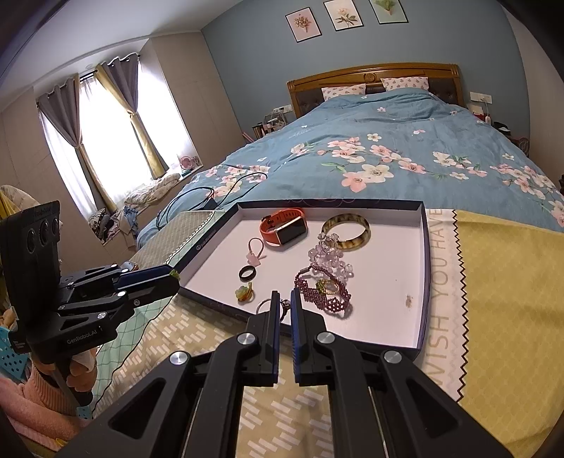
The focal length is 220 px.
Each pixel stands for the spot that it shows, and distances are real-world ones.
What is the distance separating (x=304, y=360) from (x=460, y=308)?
169 mm

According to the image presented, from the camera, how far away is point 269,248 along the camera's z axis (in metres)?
0.296

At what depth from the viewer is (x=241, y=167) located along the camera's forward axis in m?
1.060

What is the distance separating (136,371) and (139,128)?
268.5cm

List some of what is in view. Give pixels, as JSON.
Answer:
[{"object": "curtained window", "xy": [105, 140]}]

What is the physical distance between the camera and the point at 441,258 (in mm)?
190

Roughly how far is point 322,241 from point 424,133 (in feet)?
3.098

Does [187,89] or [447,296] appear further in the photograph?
[187,89]

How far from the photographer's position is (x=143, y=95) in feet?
5.665

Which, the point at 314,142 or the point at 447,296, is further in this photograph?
the point at 314,142

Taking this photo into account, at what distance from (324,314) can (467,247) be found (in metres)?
0.186

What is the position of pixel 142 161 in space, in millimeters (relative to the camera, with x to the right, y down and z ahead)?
(-1675, -982, 2043)

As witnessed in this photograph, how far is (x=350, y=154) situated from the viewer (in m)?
0.610

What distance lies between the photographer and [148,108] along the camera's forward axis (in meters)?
1.838

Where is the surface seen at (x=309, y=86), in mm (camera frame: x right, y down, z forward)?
(280, -1665, 1828)

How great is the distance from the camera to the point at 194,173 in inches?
91.06

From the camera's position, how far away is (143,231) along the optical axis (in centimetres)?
96.1

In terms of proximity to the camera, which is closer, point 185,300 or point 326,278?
point 326,278
